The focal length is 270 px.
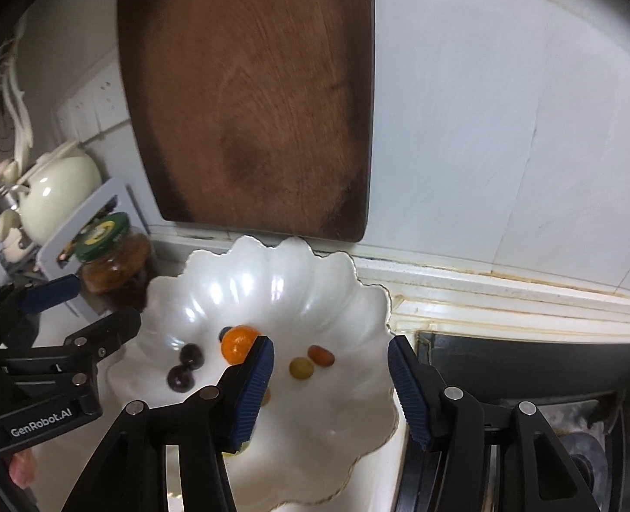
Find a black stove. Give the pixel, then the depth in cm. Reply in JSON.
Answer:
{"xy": [543, 373], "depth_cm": 19.9}

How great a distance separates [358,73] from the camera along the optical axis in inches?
6.09

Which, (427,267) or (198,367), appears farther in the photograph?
(427,267)

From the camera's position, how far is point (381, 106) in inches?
7.67

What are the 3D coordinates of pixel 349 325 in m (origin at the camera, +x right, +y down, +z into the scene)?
(0.035, 0.072, 0.267)

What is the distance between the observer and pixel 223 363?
260mm

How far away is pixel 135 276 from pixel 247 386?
24.7 cm

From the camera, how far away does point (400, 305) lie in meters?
0.307

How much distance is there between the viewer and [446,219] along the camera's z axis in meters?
0.247

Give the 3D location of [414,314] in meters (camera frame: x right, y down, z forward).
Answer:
(0.117, 0.069, 0.295)

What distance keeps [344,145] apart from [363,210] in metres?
0.060

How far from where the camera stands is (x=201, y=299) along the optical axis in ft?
0.978

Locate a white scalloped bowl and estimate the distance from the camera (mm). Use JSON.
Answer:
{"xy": [326, 448], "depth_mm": 181}

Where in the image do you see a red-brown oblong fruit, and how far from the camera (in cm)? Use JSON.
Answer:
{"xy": [320, 355], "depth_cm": 24.5}

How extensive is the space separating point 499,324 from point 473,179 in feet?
0.606

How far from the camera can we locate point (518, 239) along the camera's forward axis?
23.0cm

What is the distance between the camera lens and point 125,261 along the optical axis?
0.241 m

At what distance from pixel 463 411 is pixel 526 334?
0.958 ft

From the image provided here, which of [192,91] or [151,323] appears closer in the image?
[192,91]

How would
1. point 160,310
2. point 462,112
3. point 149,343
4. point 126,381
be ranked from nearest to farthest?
point 462,112, point 126,381, point 149,343, point 160,310

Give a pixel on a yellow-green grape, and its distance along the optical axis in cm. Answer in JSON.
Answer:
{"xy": [301, 367], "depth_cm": 24.0}
